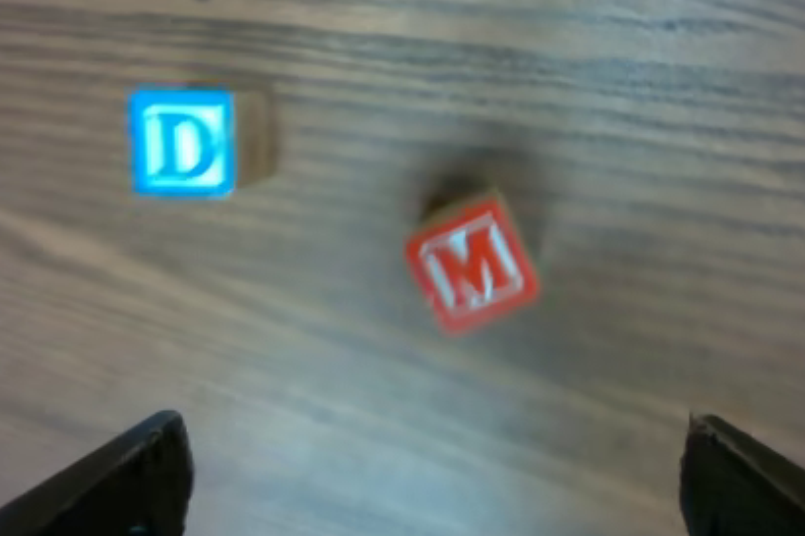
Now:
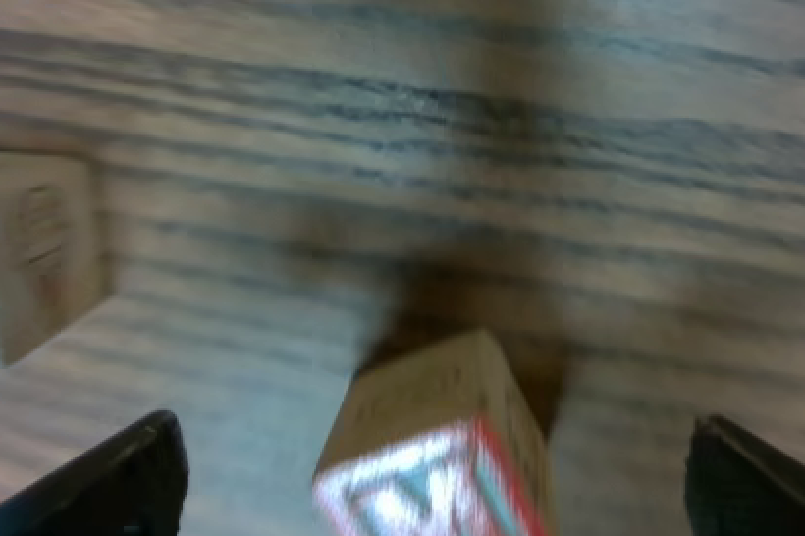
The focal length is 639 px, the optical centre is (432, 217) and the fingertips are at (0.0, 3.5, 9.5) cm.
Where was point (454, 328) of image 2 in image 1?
[477, 187]
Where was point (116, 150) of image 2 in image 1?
[282, 85]
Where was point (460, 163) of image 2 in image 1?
[478, 86]
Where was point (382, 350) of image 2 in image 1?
[433, 203]
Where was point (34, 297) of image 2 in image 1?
[246, 159]
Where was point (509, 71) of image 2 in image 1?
[504, 33]
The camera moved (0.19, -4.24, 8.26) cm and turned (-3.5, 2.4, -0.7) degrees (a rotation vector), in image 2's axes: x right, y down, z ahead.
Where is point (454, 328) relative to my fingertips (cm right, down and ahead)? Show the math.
Same point in image 1: (477, 187)
Lens distortion: small
Corrected for the turn = (477, 187) rotated by (3.5, -2.4, 0.7) degrees = (451, 148)
Parallax in y = 148 - 328 = -180 px
Pixels from centre = 148 - 217 = -69 px
Depth = (focal length · move down - pixels from centre · move ahead) / parallax = (639 · (-4.24) - (-69) · 8.26) / (-180) = (-2709.36 - (-569.94)) / (-180) = -2139.42 / (-180) = 11.9 cm
Right of the camera = (x - centre x) · depth / focal length = (454 - 432) · 11.9 / 639 = 0.4 cm
Down from the camera = (y - centre y) · depth / focal length = (328 - 217) · 11.9 / 639 = 2.1 cm
From the fingertips = (right, down, depth) - fingertips = (0.4, 2.1, 11.9) - (0.0, 3.5, 9.5) = (0.4, -1.4, 2.4) cm
Between the fingers? no
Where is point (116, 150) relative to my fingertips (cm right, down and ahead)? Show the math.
Same point in image 1: (282, 85)
Lens distortion: small
Corrected for the turn = (282, 85) rotated by (3.5, -2.4, 0.7) degrees = (253, 40)
Parallax in x = 253 - 116 = 137 px
Pixels from centre = 253 - 432 = -179 px
Depth = (focal length · move right - pixels from centre · move ahead) / parallax = (639 · 0.19 - (-179) · 8.26) / 137 = (121.41 - (-1478.54)) / 137 = 1599.95 / 137 = 11.7 cm
Right of the camera = (x - centre x) · depth / focal length = (116 - 432) · 11.7 / 639 = -5.8 cm
Down from the camera = (y - centre y) · depth / focal length = (150 - 217) · 11.7 / 639 = -1.2 cm
From the fingertips = (right, down, depth) - fingertips = (-5.8, -1.2, 11.7) - (0.0, 3.5, 9.5) = (-5.8, -4.7, 2.2) cm
Between the fingers? no
